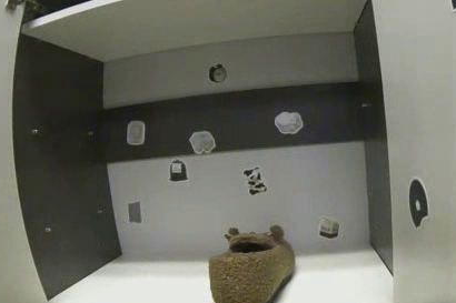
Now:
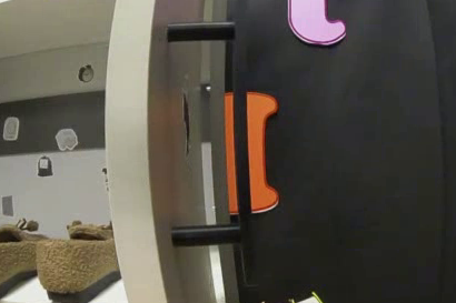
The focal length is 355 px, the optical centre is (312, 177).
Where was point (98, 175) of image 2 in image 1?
[240, 178]
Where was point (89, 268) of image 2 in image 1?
[270, 280]
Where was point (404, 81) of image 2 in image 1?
out of view
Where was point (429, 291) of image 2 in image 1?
out of view
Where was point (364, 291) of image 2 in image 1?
out of view
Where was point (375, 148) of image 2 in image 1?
out of view
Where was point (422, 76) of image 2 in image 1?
out of view
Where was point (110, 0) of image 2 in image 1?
out of view
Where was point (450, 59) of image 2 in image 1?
out of view
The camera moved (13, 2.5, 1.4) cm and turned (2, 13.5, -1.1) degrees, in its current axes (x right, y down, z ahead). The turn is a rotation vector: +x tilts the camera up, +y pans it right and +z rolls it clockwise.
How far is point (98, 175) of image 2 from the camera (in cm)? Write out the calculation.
Same point in image 1: (240, 178)
Lens distortion: too large to triangulate
Depth ≈ 60.5 cm
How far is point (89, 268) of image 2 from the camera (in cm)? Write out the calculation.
Same point in image 1: (270, 280)
Lens distortion: too large to triangulate
Depth ≈ 36.9 cm
